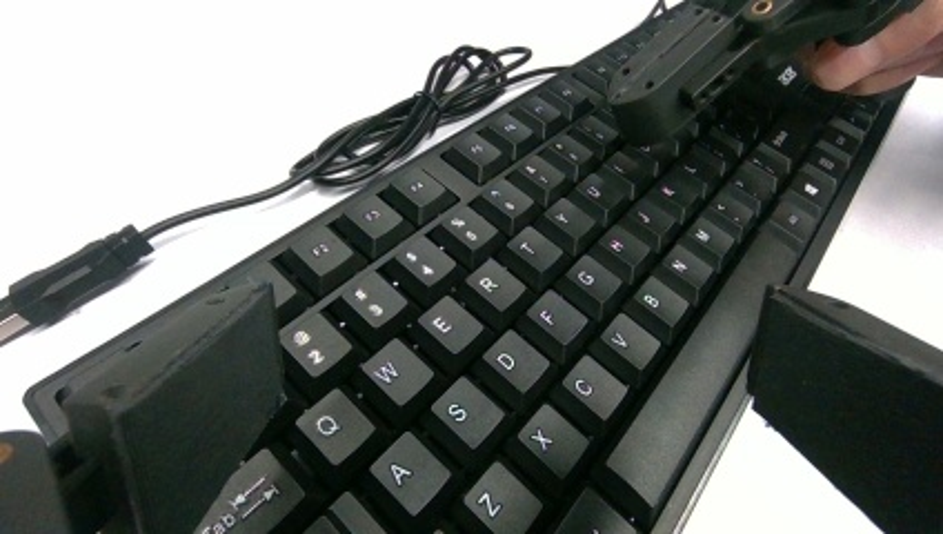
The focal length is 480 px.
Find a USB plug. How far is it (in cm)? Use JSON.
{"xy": [61, 285], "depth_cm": 12.9}
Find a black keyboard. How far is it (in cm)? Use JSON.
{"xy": [519, 294], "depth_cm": 13.6}
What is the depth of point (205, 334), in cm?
6.7
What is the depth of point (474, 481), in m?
0.11
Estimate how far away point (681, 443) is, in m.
0.12
